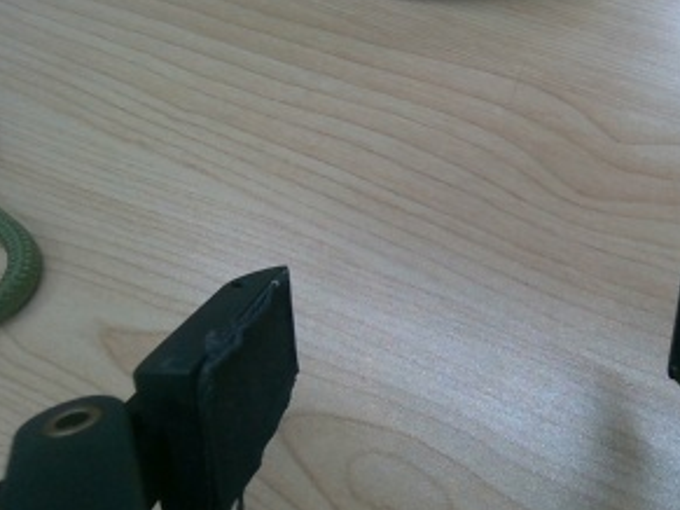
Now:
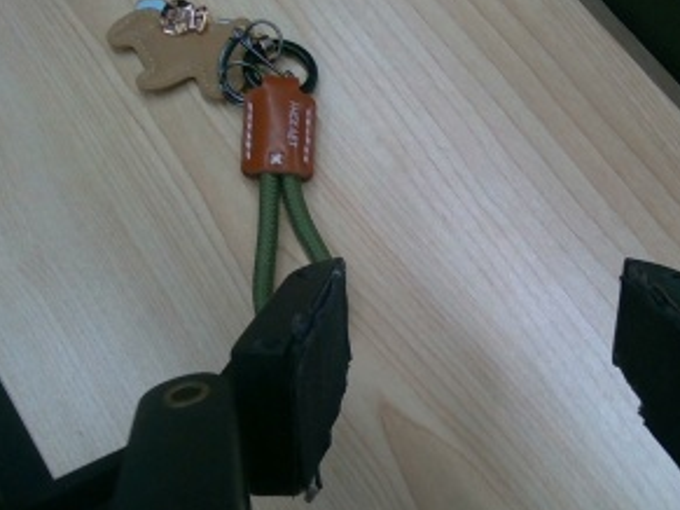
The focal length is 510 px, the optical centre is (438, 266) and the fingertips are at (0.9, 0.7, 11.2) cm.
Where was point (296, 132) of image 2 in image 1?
out of view
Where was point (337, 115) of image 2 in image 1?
[5, 109]
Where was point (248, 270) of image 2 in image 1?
out of view
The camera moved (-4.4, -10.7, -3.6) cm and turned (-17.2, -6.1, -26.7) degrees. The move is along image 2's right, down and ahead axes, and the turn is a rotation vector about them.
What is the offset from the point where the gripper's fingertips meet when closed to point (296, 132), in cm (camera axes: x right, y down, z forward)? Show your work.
Same point in image 1: out of view, so can't triangulate
Estimated depth ≈ 18.2 cm
Right of the camera = (x − centre x) × depth / focal length = (296 − 438) × 18.2 / 510 = -5.1 cm
Down from the camera = (y − centre y) × depth / focal length = (132 − 266) × 18.2 / 510 = -4.8 cm
Offset = (right, down, depth) − fingertips = (-5.1, -4.8, 18.2) − (0.9, 0.7, 11.2) = (-6.0, -5.5, 7.0) cm
Between the fingers? no
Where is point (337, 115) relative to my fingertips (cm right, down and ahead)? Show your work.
Same point in image 1: (5, 109)
Lens distortion: small
Corrected for the turn = (5, 109) rotated by (17.2, 6.1, 26.7) degrees = (176, -260)
Disparity in y = -260 − 115 = -375 px
Pixels from centre = -260 − 266 = -526 px
Depth = (focal length × move down − pixels from centre × move ahead) / disparity = (510 × (-10.7) − (-526) × (-3.6)) / (-375) = (-5457 − 1893.6) / (-375) = -7350.6 / (-375) = 19.6 cm
Right of the camera = (x − centre x) × depth / focal length = (337 − 438) × 19.6 / 510 = -3.9 cm
Down from the camera = (y − centre y) × depth / focal length = (115 − 266) × 19.6 / 510 = -5.8 cm
Offset = (right, down, depth) − fingertips = (-3.9, -5.8, 19.6) − (0.9, 0.7, 11.2) = (-4.8, -6.5, 8.4) cm
Between the fingers? no
